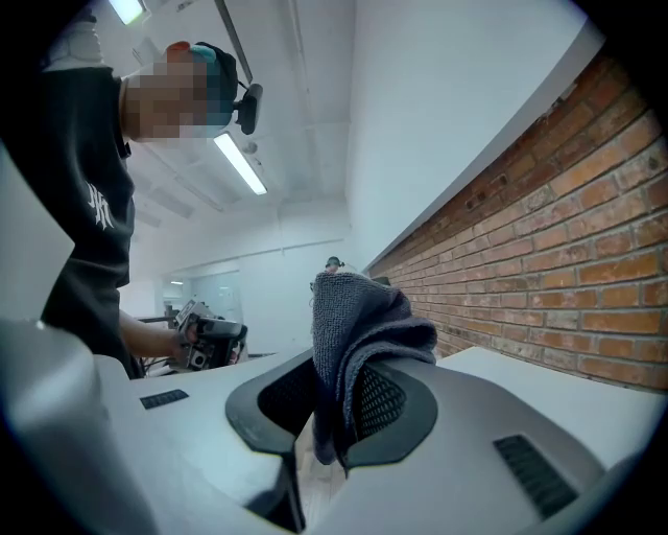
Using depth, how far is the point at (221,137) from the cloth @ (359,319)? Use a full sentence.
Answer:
The distance from the point at (221,137) to the cloth @ (359,319) is 215.7 centimetres.
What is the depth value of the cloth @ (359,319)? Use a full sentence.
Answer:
Measured from the camera, the cloth @ (359,319) is 8.8 centimetres away.
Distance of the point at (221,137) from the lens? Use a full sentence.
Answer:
In this image, the depth of the point at (221,137) is roughly 118.1 centimetres.
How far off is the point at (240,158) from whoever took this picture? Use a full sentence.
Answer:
In this image, the depth of the point at (240,158) is roughly 153.9 centimetres.
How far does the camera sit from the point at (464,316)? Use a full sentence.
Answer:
The point at (464,316) is at a depth of 63.4 centimetres.
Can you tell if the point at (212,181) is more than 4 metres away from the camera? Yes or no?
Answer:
no
